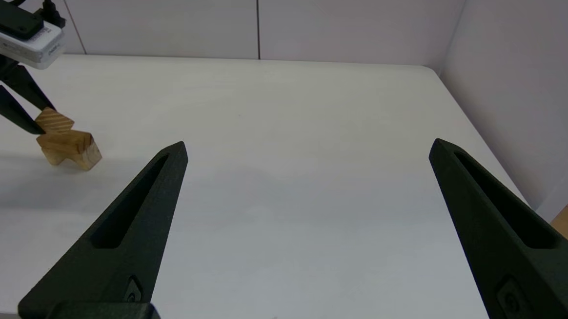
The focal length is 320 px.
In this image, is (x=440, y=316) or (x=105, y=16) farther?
(x=105, y=16)

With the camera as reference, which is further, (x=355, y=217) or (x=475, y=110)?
(x=475, y=110)

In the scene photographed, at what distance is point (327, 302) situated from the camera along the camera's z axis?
27.3cm

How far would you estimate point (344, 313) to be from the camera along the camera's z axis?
266 mm

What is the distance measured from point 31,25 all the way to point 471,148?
0.54 m

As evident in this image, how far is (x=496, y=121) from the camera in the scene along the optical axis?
1.593 feet

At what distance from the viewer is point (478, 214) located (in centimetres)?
9.1

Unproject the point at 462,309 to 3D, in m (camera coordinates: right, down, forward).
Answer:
(0.153, 0.130, 0.269)

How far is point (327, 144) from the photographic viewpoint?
45.9cm

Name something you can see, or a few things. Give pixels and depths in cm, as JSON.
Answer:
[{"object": "arched building blocks", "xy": [69, 150], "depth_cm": 38.7}, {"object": "held bar", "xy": [53, 121], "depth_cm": 38.6}, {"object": "table", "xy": [278, 180], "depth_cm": 39.7}]

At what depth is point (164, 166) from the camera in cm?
10.3

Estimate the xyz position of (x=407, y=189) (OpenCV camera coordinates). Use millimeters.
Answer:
(150, 37, 386)

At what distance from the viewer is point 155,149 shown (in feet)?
1.47

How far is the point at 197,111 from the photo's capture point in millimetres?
533

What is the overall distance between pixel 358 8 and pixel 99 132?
1.681ft

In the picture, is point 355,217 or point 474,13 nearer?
point 355,217

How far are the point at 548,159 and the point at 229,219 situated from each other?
387 millimetres

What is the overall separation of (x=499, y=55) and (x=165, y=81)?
0.58 m
